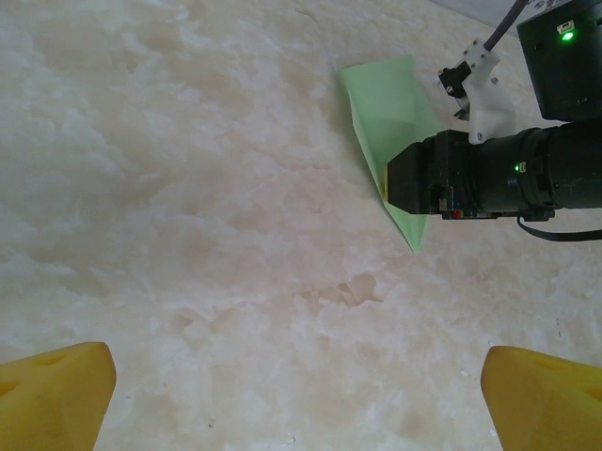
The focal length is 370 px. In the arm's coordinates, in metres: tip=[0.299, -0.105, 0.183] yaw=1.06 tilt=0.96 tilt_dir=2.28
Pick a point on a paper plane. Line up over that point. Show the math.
Paper plane: pixel (384, 102)
Spot straight below the gripper: (175, 380)
Error right in the image ≈ 0.179 m
Error up in the image ≈ 0.286 m
Image right, in the arm's axes = (cos(yaw), sin(yaw)) = (cos(1.06), sin(1.06)) = (0.489, 0.872)
Image up, in the arm's axes = (-sin(yaw), cos(yaw)) = (-0.872, 0.489)
Move = error right * image right + error up * image up = 0.179 * (0.489, 0.872) + 0.286 * (-0.872, 0.489) = (-0.162, 0.296) m
Goal = tip + move = (0.299, -0.105) + (-0.162, 0.296) = (0.137, 0.191) m
Distance to move = sqrt((-0.162)^2 + 0.296^2) = 0.337 m
Lined up before moving (within 0.02 m)? 0.337 >= 0.02, so no
